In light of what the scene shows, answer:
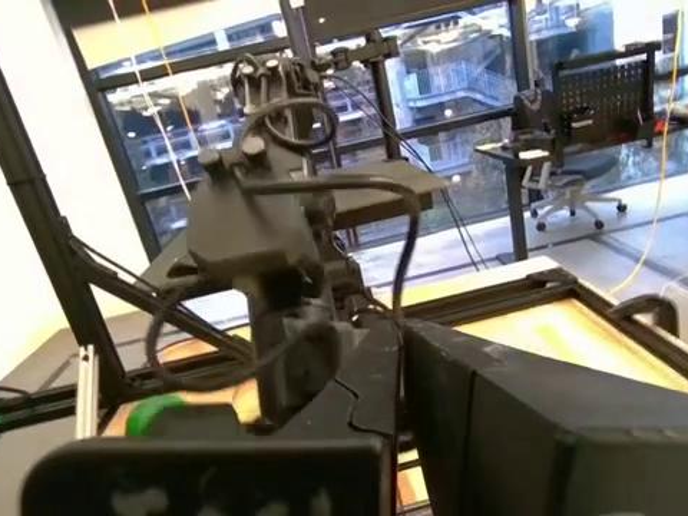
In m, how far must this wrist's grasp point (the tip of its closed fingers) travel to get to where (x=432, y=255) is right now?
3.29

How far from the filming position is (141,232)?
12.039ft

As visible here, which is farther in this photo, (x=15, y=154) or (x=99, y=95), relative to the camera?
(x=99, y=95)

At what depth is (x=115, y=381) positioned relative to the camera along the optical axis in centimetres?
71.1

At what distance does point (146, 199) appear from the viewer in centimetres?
362.2

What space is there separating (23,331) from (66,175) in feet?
3.56

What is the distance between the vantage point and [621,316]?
603 millimetres

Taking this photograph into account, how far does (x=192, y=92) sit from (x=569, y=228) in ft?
9.68

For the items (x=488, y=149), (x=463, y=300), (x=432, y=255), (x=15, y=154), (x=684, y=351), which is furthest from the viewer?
(x=432, y=255)

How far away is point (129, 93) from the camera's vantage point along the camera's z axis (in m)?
3.40

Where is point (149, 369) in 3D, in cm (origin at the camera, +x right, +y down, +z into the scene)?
(-32.1, 18.4, 77.2)

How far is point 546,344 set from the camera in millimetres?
612

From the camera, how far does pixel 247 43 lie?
10.845 feet

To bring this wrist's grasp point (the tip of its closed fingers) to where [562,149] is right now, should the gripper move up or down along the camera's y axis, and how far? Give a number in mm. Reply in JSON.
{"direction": "up", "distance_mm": 545}

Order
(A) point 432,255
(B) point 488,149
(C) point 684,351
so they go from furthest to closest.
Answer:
(A) point 432,255 > (B) point 488,149 > (C) point 684,351

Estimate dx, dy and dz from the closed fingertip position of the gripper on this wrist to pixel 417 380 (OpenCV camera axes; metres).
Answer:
(0.000, 0.004, -0.025)

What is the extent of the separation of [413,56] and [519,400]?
12.153 ft

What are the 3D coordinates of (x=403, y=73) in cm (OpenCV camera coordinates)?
(44.7, -137.5, 343.0)

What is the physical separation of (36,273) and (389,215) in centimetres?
313.1

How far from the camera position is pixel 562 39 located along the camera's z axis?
341.8 cm

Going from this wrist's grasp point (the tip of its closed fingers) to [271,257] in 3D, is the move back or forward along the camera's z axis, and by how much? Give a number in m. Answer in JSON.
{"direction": "forward", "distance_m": 0.139}

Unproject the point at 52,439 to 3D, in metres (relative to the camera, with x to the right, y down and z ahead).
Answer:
(-0.452, 0.281, 0.722)

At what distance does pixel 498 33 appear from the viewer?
336.5 centimetres

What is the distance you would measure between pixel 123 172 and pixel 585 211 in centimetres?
356.9

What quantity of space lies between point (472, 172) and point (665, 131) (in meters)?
1.53

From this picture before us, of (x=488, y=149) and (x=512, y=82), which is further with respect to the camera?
(x=512, y=82)

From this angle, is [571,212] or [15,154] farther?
[571,212]
